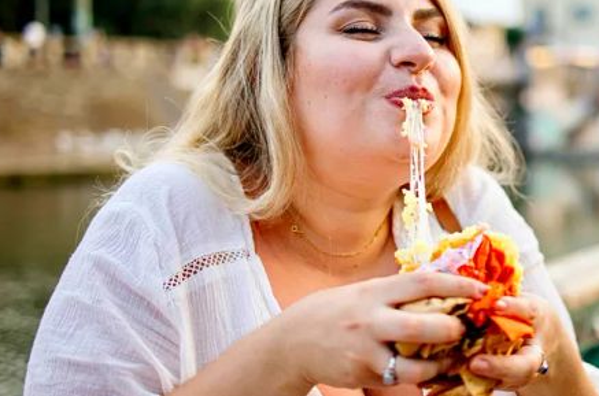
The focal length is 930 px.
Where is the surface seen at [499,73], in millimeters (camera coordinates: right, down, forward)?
(8994, -5618, 41320)

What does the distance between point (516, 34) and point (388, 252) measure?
52243 mm

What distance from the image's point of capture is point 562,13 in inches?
1997

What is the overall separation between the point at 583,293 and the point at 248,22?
99 centimetres

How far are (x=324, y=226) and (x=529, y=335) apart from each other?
16.7 inches

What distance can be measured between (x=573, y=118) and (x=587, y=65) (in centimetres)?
465

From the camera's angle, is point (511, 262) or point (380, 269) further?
point (380, 269)

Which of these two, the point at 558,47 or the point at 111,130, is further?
the point at 558,47

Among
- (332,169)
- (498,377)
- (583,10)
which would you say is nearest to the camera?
(498,377)

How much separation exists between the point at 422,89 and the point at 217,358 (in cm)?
47

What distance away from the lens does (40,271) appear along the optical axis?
12263mm

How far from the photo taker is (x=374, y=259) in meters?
1.49

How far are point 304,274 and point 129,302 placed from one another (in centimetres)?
30

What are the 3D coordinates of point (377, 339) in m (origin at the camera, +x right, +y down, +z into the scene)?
(0.08, 0.15, 0.99)

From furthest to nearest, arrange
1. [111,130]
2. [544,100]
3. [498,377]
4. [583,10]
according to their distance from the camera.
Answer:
[583,10] > [544,100] > [111,130] > [498,377]

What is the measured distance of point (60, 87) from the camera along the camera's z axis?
29.8 m

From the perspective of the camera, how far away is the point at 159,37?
36.3m

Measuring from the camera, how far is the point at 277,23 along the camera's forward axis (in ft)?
4.46

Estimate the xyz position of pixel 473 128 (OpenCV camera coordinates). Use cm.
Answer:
(30, -12, 157)

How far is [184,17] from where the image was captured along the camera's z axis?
3604 centimetres

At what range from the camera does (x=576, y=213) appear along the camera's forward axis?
69.6 ft

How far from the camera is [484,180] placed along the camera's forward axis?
1.64 meters
